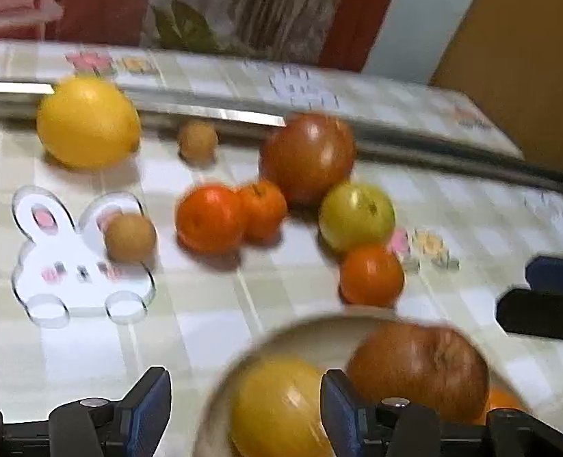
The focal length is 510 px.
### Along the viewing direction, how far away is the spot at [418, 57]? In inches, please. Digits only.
46.1

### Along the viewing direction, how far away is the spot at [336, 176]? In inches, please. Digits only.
12.4

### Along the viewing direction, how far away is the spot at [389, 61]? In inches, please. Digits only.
44.9

